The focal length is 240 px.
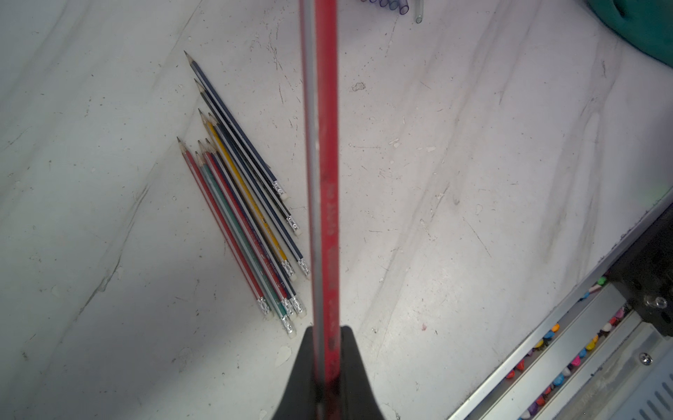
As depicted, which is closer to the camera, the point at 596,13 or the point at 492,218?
the point at 492,218

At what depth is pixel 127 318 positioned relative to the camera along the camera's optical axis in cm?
21.0

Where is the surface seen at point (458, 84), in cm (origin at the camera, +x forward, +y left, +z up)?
(26.1, -14.1, 12.7)

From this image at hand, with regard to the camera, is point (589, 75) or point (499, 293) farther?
point (589, 75)

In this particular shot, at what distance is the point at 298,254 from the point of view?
221 mm

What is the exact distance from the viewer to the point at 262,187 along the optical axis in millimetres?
233

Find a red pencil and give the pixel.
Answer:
(327, 174)

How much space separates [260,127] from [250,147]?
0.024 metres

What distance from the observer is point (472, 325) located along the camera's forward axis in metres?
0.219

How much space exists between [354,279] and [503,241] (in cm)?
15.3

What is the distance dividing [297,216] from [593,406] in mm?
312

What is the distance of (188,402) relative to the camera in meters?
0.201

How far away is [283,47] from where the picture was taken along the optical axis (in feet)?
0.853

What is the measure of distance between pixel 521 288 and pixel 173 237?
0.334 m

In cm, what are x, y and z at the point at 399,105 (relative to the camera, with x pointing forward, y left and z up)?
(25.4, -7.3, 10.3)

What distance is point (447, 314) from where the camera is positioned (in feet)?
0.721

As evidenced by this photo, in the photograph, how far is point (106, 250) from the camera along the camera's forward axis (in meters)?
0.219
